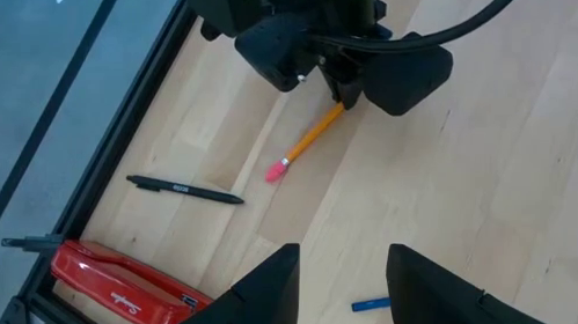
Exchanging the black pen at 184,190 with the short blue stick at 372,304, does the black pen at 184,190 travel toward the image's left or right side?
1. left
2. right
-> 2. right
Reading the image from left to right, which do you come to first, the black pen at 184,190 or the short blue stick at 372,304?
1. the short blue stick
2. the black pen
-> 2. the black pen
